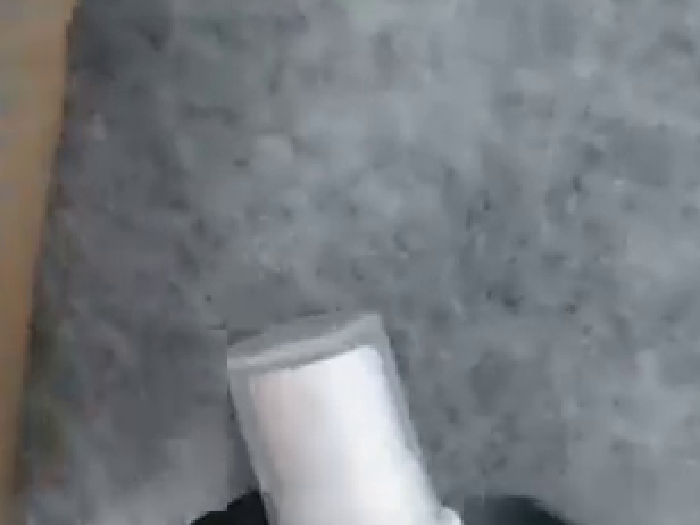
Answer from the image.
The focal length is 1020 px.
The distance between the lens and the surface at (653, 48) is 120 mm.
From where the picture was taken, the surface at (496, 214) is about 120 mm away.
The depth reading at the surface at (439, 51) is 120 mm.
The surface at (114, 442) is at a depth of 125 mm.
